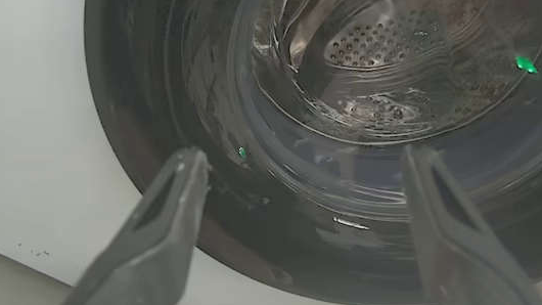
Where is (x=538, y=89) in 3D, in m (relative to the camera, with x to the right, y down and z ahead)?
(0.243, -0.057, 0.434)

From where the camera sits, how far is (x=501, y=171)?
467 millimetres

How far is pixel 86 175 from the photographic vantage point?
0.502m

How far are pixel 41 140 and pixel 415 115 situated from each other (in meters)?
0.362

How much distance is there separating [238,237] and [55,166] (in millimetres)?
188

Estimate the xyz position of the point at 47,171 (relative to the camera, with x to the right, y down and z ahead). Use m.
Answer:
(-0.214, 0.018, 0.502)

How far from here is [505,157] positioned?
1.525 feet

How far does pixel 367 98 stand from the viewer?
49.9 centimetres

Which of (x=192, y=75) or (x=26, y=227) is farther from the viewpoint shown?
(x=26, y=227)

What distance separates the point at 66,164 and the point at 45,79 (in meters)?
0.094

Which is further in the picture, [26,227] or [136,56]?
[26,227]

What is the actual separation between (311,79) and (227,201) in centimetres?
14.1

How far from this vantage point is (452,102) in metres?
0.488

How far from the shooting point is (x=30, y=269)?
0.627 meters

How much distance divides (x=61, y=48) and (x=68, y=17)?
0.029 meters

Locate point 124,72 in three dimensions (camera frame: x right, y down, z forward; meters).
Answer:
(-0.111, -0.061, 0.389)

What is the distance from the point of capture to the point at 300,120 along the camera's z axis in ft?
1.655

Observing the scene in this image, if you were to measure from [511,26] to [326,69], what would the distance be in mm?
171

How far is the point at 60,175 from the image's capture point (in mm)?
504

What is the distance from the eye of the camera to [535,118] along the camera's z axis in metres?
0.442
